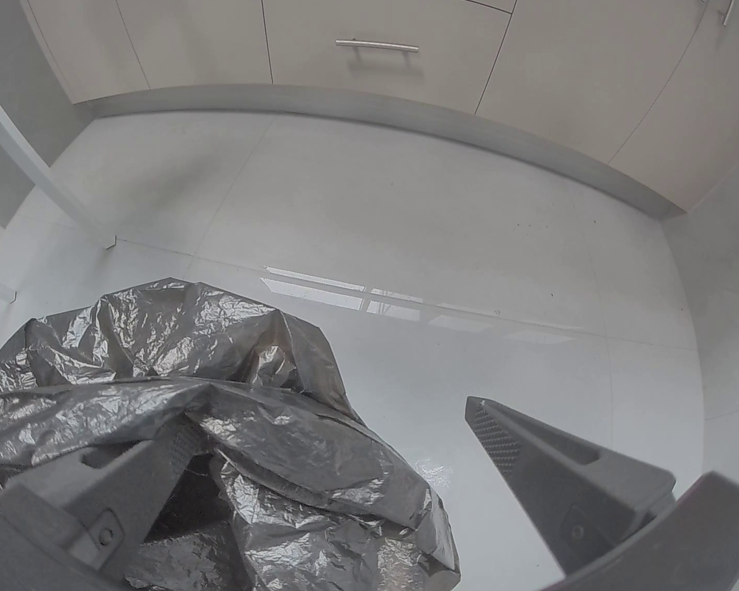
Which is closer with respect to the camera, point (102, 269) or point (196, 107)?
point (102, 269)

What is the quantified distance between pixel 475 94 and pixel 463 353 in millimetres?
497

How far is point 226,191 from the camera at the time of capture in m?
0.469

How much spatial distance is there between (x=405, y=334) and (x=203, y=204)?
0.450 m

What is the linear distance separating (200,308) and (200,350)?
0.78 inches

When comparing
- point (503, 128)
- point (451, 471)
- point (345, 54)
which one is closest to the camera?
point (451, 471)

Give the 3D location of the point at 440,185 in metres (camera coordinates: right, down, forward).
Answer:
(0.155, -0.230, 0.540)

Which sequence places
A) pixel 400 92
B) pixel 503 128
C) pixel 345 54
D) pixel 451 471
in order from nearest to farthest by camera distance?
pixel 451 471 < pixel 345 54 < pixel 400 92 < pixel 503 128

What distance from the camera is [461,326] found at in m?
0.420

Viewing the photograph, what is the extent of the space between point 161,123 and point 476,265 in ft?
2.979

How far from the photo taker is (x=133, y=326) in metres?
0.089

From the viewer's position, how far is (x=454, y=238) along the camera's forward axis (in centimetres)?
48.7

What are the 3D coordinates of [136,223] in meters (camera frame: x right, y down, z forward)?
(-0.476, -0.141, 0.414)

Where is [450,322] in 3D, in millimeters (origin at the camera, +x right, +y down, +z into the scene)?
(127, 43, 421)

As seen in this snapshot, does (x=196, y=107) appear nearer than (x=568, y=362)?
No

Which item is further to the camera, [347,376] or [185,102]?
[185,102]

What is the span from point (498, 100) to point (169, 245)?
28.05 inches

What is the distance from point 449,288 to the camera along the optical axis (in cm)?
44.5

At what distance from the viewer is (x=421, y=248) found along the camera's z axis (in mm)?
468

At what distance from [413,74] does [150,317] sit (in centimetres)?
58.6

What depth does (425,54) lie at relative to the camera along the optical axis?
387 millimetres

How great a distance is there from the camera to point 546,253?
0.506m

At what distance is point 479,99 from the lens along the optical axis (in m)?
0.454
